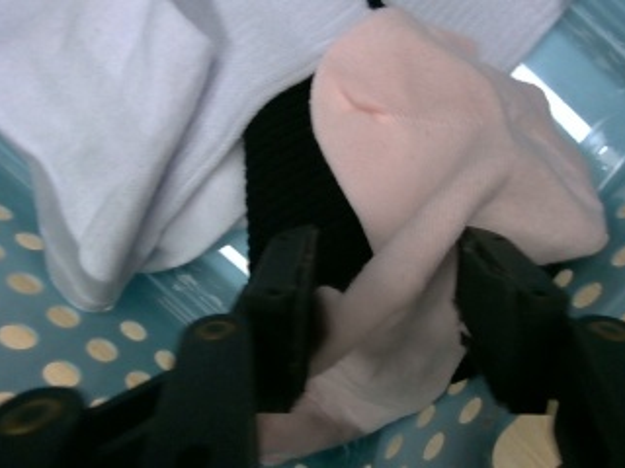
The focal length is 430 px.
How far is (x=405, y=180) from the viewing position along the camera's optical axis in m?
0.109

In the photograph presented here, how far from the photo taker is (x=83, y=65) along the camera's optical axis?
137 mm

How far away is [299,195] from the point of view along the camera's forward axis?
131 millimetres

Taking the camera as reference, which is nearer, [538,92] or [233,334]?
[233,334]

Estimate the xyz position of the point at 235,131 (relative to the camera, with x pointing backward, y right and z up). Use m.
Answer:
(-0.131, -0.023, 0.031)

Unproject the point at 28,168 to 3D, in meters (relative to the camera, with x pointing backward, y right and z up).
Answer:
(-0.168, -0.106, 0.025)

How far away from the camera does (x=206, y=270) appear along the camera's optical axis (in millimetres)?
161

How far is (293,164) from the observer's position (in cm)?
12.9

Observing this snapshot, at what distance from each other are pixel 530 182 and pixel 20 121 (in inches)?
6.19

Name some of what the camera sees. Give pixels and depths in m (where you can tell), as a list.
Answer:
- white cloth (102, 117): 0.135 m
- black cloth (297, 184): 0.130 m
- pink cloth (444, 166)

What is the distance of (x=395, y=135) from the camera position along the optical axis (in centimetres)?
11.4

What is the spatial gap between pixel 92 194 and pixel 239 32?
6.6 cm

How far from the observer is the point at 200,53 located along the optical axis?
122mm

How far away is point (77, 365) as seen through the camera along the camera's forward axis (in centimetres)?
12.2

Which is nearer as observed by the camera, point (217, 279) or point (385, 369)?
point (385, 369)

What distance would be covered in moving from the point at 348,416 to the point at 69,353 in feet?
0.283

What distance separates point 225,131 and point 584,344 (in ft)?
0.357

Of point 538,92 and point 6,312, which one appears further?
point 6,312
